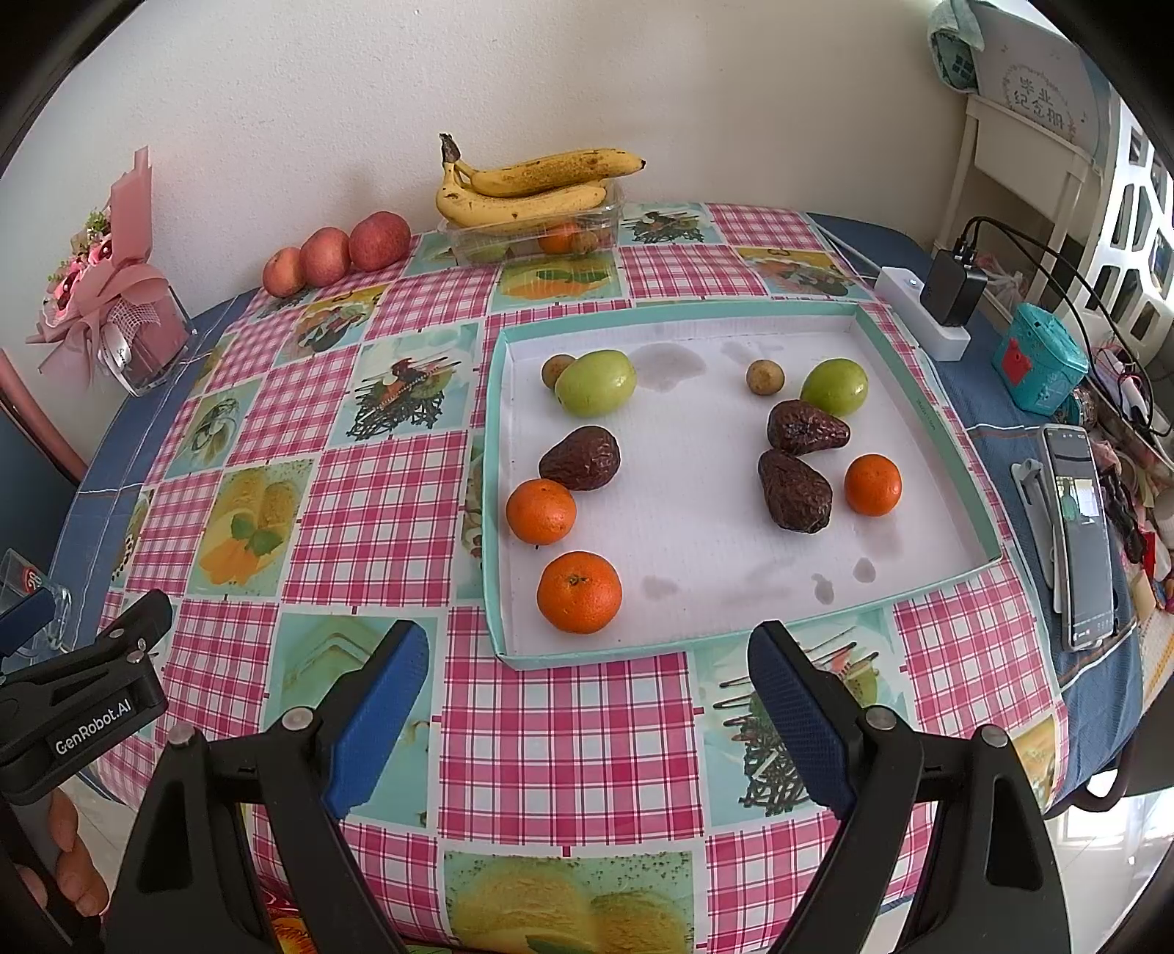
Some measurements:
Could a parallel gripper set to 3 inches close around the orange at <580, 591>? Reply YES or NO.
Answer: YES.
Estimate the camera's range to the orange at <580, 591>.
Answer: 7.7 inches.
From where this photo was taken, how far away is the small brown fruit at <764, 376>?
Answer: 10.6 inches.
